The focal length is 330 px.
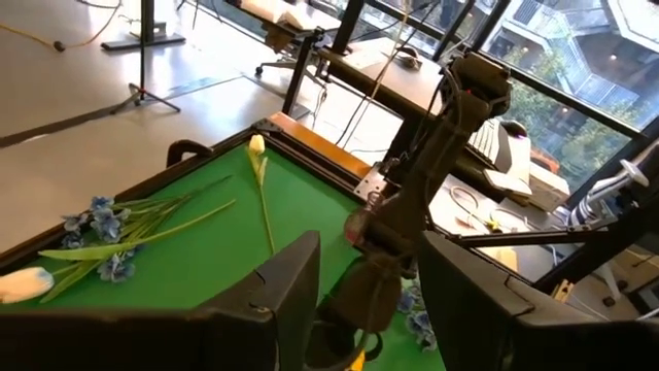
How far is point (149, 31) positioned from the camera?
2605 millimetres

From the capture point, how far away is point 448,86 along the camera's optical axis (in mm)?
417

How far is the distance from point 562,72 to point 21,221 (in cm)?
371.7

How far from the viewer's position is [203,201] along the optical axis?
60.8cm

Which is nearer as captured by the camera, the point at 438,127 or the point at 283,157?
the point at 438,127

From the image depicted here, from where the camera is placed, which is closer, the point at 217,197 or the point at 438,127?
the point at 438,127

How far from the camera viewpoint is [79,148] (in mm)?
1696

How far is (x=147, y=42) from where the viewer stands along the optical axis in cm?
264.0

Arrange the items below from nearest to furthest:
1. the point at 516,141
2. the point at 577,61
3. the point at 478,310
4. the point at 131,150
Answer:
the point at 478,310
the point at 516,141
the point at 131,150
the point at 577,61

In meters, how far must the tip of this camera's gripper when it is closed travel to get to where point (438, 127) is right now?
0.332

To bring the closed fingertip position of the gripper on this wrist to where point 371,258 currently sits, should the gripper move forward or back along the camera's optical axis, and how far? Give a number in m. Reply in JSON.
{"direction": "forward", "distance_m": 0.280}

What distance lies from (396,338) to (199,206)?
16.07 inches

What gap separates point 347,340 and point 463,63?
1.197 ft

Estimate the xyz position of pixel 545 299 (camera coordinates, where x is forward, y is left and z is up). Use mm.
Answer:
(63, -41, -21)

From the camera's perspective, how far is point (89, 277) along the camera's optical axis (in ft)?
1.443

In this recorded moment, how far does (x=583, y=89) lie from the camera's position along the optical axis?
2810 millimetres

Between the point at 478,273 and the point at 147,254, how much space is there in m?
0.527

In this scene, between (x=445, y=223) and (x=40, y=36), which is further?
(x=40, y=36)

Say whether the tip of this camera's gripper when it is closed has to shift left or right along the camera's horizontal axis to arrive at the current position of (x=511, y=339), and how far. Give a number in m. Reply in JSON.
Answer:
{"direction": "right", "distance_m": 0.020}

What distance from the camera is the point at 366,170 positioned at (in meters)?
0.879

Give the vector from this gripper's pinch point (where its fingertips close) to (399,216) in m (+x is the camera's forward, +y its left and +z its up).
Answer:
(0.301, -0.071, -0.015)

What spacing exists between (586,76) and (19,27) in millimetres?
4290

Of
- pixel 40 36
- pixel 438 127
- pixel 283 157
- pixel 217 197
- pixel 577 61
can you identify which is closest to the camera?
pixel 438 127

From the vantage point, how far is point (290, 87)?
7.961 ft

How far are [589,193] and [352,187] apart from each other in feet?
9.383

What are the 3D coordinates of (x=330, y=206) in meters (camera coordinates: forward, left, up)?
(0.730, 0.006, -0.039)

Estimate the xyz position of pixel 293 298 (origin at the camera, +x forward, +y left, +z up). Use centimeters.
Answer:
(7.3, 0.9, -2.4)
